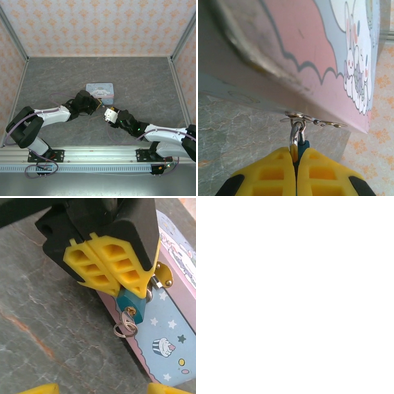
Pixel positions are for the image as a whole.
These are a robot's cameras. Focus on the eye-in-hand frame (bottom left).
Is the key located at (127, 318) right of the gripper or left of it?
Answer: Right.
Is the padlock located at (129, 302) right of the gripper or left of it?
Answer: Right.
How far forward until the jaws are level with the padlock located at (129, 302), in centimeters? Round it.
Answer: 6 centimeters.
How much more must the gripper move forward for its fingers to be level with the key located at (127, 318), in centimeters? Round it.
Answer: 6 centimeters.
